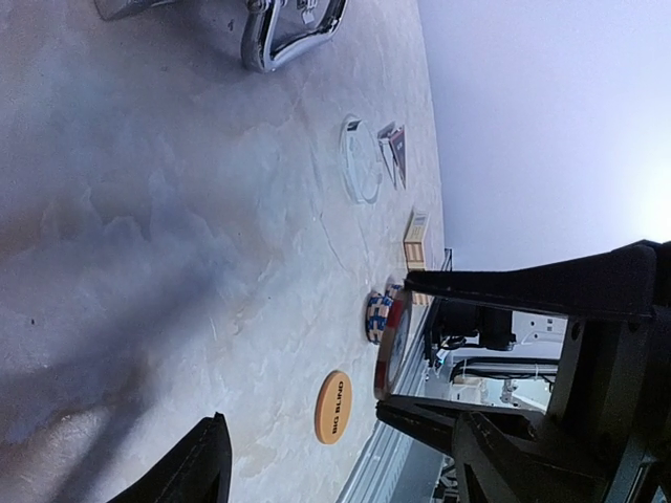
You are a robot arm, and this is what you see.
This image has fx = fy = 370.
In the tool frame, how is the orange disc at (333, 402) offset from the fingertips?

Left 0.2 cm; down 9.4 cm; forward 9.3 cm.

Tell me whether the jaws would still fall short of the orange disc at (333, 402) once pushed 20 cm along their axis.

Nope.

